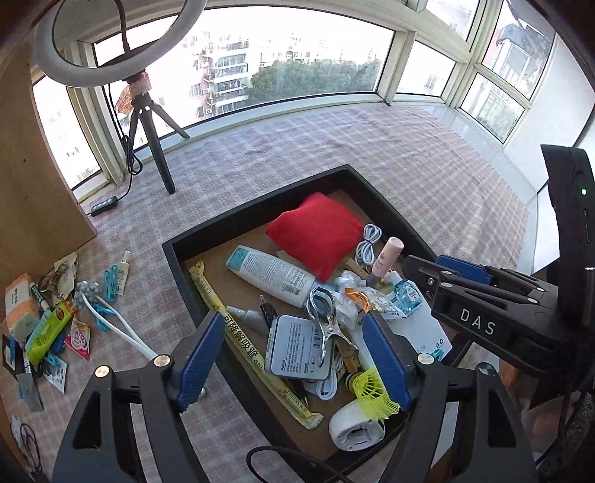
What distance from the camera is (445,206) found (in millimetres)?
415

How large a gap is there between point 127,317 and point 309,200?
1.018ft

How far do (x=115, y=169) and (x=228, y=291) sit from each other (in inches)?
13.62

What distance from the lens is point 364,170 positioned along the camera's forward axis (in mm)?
432

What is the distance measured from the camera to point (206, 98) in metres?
0.398

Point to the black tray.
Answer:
(260,201)

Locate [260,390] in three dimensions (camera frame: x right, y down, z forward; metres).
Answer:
(-0.038, 0.158, 0.225)

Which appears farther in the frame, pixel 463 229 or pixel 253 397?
pixel 463 229

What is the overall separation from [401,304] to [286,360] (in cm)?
15.1

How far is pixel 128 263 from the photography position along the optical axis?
0.275 m

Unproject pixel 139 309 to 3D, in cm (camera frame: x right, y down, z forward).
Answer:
(-21.1, 7.8, 25.3)

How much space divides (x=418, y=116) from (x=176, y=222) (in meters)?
0.883

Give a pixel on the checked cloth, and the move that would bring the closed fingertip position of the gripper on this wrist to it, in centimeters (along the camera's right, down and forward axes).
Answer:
(372, 149), offset (18.5, -27.8, 34.8)

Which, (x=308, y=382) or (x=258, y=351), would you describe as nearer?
(x=308, y=382)

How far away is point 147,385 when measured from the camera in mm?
55

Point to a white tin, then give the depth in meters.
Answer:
(298, 347), 0.218 meters

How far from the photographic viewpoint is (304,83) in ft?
1.634

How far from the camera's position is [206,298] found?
26.5 centimetres

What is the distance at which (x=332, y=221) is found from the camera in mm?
300
